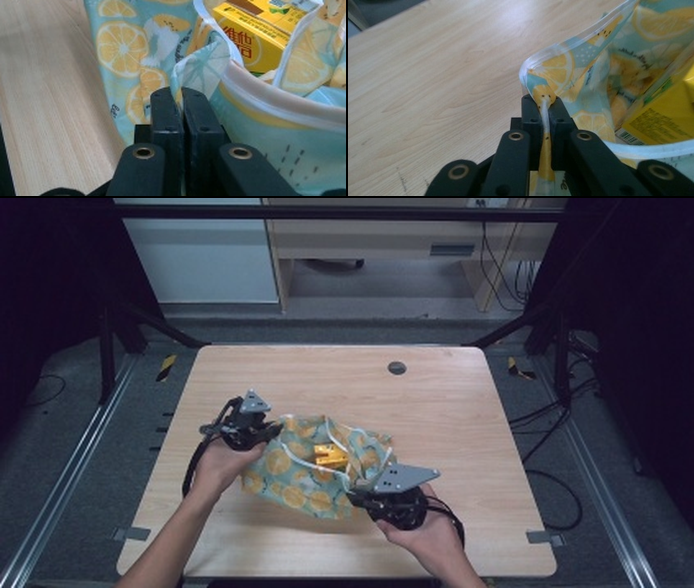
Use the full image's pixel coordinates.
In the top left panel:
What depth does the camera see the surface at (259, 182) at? Roughly 6 cm
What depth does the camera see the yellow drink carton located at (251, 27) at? Roughly 15 cm
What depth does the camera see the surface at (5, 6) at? Roughly 38 cm
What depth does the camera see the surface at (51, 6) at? Roughly 37 cm
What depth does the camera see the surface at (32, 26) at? Roughly 34 cm
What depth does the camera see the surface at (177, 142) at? Roughly 8 cm
